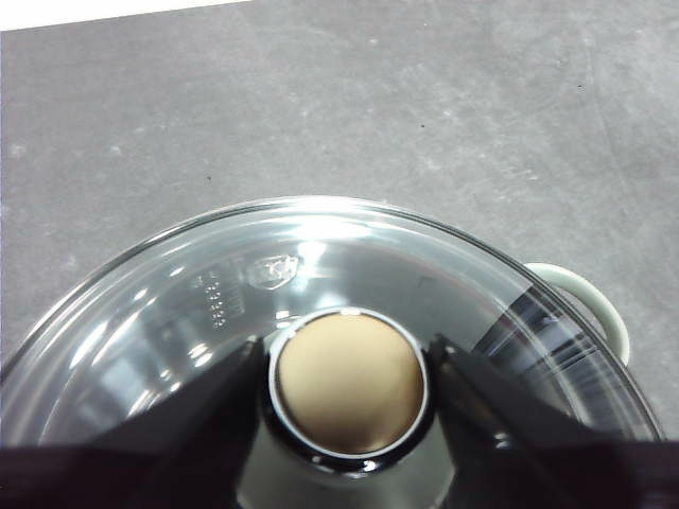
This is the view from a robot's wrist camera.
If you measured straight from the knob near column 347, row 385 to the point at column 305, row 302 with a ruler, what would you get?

I'd say 11.5 centimetres.

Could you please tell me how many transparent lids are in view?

There is one transparent lid.

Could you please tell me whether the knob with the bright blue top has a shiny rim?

Its top is tan, not blue, and the rim is shiny.

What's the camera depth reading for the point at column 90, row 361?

I'd say 19.7 centimetres.

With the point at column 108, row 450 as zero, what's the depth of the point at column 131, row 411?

The point at column 131, row 411 is farther by 13.9 centimetres.

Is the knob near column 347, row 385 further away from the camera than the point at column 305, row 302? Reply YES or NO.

NO

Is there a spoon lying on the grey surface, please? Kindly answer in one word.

No

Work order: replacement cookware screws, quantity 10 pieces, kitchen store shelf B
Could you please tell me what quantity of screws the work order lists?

10 pieces

